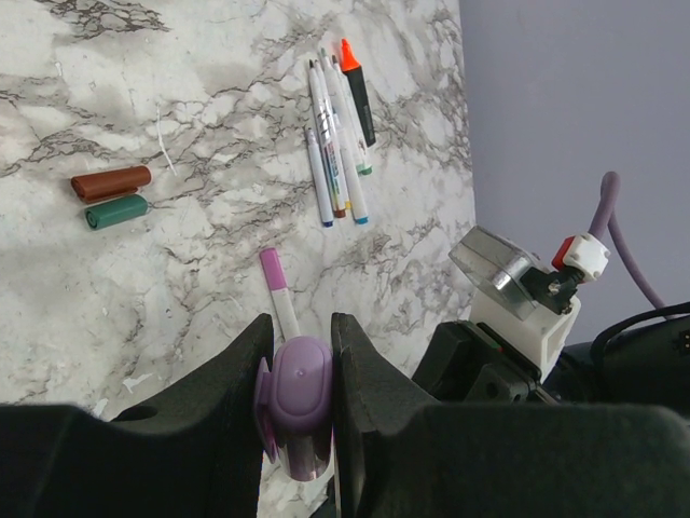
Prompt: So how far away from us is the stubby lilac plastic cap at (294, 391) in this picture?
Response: 3.9 inches.

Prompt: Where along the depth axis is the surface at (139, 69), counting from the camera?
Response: 10.3 inches.

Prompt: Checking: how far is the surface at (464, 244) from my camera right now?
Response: 10.0 inches.

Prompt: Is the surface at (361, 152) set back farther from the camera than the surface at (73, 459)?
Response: Yes.

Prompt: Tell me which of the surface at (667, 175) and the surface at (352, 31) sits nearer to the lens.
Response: The surface at (352, 31).

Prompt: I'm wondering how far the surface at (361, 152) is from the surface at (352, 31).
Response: 4.7 inches.

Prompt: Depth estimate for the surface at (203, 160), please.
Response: 11.8 inches.

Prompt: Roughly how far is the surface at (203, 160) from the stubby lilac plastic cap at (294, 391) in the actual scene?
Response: 9.3 inches.

